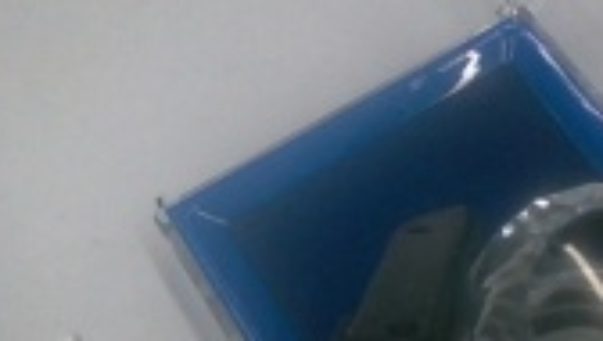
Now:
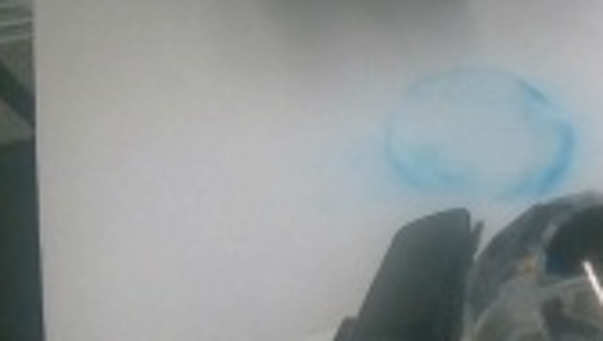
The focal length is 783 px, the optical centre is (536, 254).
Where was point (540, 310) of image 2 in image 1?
moved
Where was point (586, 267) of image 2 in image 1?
moved
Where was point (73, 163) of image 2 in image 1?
out of view
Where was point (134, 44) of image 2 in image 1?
out of view
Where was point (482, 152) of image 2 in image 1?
out of view
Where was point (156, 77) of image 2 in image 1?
out of view
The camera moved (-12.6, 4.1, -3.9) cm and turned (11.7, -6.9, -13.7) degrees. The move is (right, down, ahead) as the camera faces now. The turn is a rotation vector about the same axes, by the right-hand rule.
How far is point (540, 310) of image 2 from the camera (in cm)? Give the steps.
Match in image 1: it moved, so can't triangulate
Estimated depth ≈ 8.5 cm
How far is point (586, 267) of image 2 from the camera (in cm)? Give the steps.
Match in image 1: it moved, so can't triangulate
Estimated depth ≈ 8.6 cm
